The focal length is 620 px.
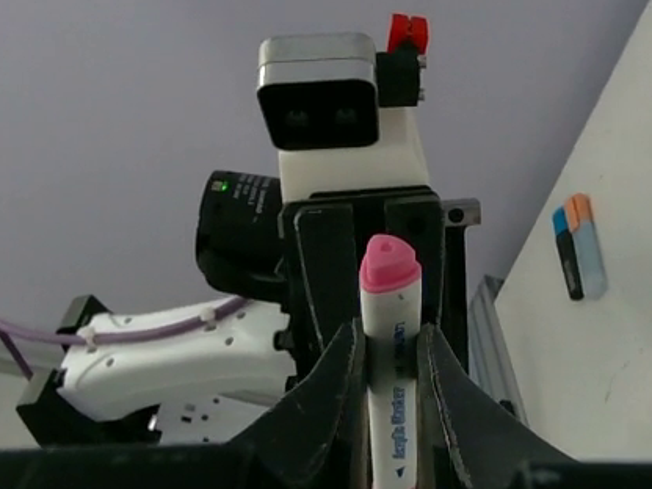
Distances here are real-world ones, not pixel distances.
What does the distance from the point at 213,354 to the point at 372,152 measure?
21.3 cm

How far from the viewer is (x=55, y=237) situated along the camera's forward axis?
815 millimetres

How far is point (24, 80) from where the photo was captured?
699 mm

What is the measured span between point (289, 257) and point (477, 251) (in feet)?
1.94

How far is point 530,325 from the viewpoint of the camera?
0.66 m

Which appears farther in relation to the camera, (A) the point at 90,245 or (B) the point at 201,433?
(A) the point at 90,245

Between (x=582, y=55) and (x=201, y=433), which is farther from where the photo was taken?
(x=582, y=55)

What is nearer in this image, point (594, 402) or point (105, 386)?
point (105, 386)

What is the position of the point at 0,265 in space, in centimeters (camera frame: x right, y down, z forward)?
(-41.5, 2.5, 84.3)

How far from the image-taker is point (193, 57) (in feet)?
2.19

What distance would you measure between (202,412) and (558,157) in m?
0.48

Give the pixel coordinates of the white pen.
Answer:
(394,442)

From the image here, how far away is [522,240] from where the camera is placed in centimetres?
77.7

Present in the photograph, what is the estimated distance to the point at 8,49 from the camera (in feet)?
2.23

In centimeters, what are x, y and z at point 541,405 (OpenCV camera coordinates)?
(21.3, 15.9, 59.7)

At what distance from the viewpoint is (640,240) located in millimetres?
494

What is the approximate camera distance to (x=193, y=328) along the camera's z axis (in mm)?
425

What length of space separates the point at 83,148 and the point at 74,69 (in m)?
0.09
